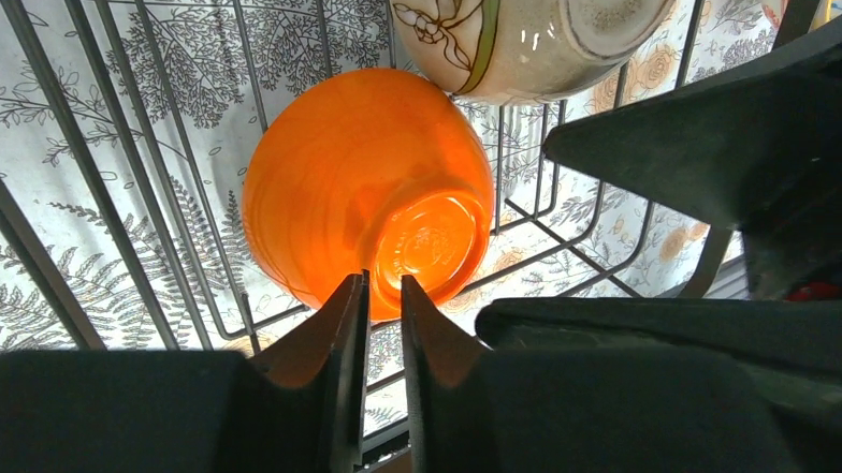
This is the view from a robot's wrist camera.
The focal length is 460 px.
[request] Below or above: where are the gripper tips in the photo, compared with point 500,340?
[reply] In the photo, the gripper tips are above point 500,340.
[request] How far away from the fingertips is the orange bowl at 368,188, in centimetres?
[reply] Estimated at 3.2 centimetres.
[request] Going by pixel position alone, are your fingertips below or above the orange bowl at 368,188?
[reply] In the photo, the fingertips are below the orange bowl at 368,188.
